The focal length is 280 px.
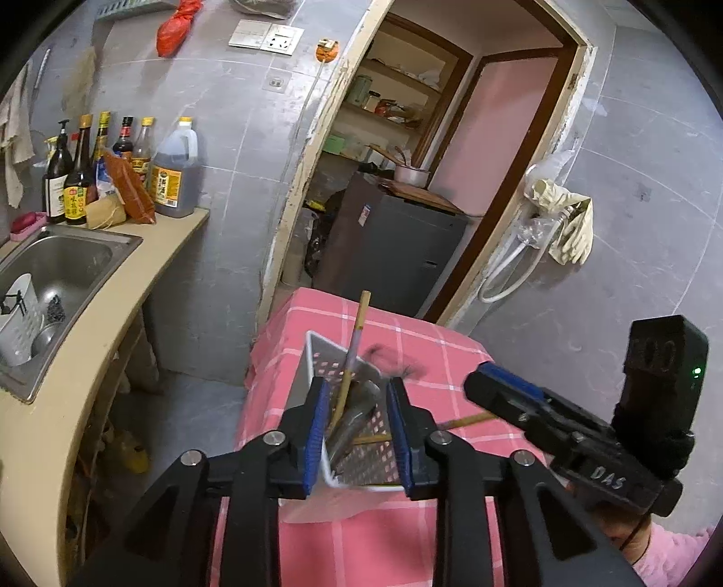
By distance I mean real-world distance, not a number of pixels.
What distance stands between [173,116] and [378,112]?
157.2cm

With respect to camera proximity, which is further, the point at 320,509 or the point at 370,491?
the point at 320,509

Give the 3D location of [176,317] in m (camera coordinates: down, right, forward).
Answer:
(0.007, -0.644, 0.843)

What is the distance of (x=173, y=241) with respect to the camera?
0.487 metres

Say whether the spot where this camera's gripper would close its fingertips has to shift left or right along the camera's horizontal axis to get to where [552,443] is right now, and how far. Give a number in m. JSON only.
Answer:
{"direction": "right", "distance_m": 0.094}

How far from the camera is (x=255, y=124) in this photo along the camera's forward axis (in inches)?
21.30

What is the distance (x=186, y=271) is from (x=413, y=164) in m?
1.682

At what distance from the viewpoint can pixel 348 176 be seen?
1823 millimetres

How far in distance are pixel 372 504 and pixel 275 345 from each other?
31.3cm

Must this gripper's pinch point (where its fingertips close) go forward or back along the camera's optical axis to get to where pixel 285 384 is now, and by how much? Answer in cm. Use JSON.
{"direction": "forward", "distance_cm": 23.0}

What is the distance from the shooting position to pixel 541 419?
0.111 meters

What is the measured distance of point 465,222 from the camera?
4.120 feet

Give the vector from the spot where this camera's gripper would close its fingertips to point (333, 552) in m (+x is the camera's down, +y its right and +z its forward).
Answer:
(0.202, -0.023, 0.072)

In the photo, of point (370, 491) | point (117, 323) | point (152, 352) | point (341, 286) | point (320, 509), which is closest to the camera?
point (370, 491)

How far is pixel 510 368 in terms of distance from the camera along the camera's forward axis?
903mm

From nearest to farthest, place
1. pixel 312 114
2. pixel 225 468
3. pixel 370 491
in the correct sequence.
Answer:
1. pixel 225 468
2. pixel 370 491
3. pixel 312 114

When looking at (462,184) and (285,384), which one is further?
(462,184)

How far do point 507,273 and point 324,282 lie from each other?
1031 millimetres

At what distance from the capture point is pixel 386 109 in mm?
1578

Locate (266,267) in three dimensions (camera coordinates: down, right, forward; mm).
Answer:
(-146, -277, 813)

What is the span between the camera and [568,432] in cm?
9.7

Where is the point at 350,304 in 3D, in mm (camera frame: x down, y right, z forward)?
(-21, -13, 541)

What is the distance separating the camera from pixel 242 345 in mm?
988

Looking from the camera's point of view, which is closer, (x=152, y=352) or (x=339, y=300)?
(x=339, y=300)

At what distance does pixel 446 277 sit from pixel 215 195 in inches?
44.80

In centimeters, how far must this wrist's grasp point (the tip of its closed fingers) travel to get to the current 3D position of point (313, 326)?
34.1

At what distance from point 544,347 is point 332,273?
3.649 ft
